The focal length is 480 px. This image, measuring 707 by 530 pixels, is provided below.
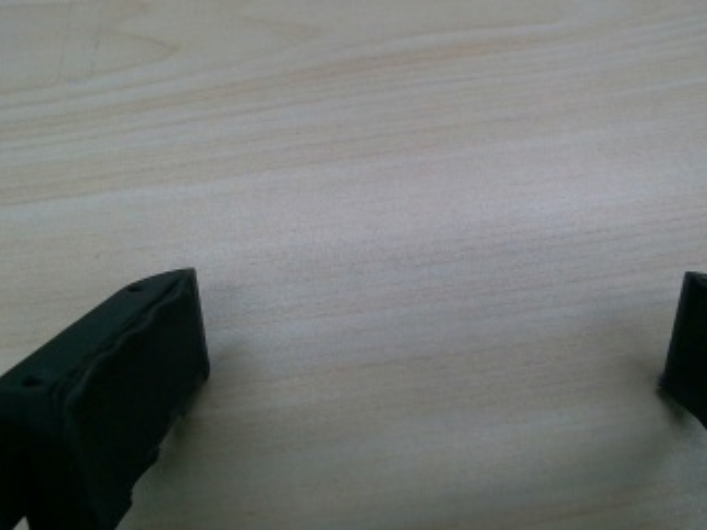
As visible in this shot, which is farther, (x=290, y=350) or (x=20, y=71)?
(x=20, y=71)

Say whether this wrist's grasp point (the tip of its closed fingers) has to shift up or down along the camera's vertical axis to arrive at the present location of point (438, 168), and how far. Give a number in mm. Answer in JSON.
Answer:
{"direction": "up", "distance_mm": 35}

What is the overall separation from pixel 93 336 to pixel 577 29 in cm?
16.9

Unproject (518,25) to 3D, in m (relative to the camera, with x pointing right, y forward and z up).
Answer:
(0.057, 0.160, 0.082)

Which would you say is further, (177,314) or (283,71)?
(283,71)

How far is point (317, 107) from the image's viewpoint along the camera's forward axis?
0.150 meters

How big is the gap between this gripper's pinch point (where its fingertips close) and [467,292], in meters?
0.012

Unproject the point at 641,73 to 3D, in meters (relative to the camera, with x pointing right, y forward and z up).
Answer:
(0.093, 0.147, 0.062)

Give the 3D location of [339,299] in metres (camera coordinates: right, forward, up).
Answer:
(-0.003, 0.121, -0.009)

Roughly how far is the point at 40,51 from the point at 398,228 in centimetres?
13.8

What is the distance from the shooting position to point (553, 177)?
13.3 cm

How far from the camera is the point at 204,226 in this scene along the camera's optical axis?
13.4 centimetres

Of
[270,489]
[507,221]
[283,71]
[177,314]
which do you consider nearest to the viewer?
[177,314]

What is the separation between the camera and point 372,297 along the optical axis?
121 mm

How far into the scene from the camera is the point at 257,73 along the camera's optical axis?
0.158m

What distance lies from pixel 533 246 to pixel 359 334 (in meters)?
0.052

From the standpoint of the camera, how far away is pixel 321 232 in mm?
130

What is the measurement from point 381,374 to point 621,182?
8.7 cm

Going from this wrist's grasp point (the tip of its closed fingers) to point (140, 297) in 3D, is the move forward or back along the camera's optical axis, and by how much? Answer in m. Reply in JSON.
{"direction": "back", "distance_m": 0.031}

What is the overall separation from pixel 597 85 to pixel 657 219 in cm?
5.1

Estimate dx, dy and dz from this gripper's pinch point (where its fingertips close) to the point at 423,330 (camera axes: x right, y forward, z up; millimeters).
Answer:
(-2, 4, -8)

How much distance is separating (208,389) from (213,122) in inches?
3.20

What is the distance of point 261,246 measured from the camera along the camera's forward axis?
0.130m

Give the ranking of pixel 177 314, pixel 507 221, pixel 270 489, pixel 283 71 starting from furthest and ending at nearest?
1. pixel 283 71
2. pixel 507 221
3. pixel 270 489
4. pixel 177 314

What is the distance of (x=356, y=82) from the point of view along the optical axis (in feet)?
0.502

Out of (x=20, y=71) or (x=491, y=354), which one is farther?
(x=20, y=71)

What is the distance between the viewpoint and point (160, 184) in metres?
0.141
